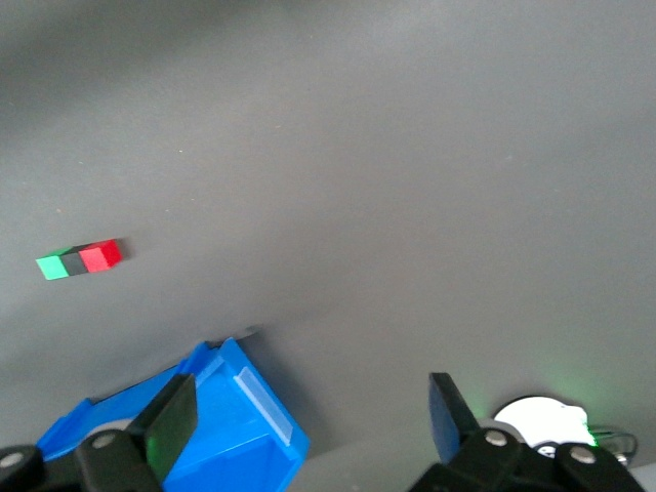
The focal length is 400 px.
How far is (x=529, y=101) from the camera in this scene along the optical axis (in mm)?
518

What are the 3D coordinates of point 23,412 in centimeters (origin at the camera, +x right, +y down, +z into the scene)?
(-58.6, 31.4, 74.9)

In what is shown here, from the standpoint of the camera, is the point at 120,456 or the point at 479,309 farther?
the point at 479,309

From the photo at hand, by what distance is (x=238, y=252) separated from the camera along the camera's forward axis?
2.007 ft

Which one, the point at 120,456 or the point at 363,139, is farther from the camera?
the point at 363,139

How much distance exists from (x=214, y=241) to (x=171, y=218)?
0.233 feet

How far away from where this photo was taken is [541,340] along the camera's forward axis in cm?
66.1

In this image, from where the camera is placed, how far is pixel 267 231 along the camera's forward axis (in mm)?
597

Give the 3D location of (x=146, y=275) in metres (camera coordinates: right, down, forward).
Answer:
(-0.295, 0.044, 0.630)

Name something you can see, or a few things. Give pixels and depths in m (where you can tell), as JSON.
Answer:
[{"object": "grey counter", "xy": [410, 183], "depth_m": 0.564}, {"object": "blue bin", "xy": [241, 410]}]

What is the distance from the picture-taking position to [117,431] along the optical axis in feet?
0.38

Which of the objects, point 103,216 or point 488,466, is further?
point 103,216

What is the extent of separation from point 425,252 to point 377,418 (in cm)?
34.3

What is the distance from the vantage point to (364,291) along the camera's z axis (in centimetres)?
63.3

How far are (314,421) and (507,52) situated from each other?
0.67 m

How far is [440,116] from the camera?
528mm

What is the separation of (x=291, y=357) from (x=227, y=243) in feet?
0.76

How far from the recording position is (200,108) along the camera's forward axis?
0.53m
